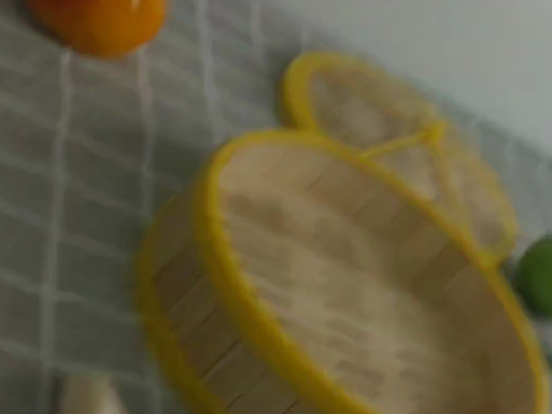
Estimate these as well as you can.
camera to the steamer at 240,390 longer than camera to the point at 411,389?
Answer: No.
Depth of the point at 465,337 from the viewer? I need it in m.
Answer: About 0.575 m.
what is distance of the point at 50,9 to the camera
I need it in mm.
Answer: About 564 mm.
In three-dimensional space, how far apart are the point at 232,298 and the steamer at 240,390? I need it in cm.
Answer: About 4.2 cm.
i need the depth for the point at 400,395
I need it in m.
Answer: About 0.510 m.
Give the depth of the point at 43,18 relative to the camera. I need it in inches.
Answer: About 22.5 in.
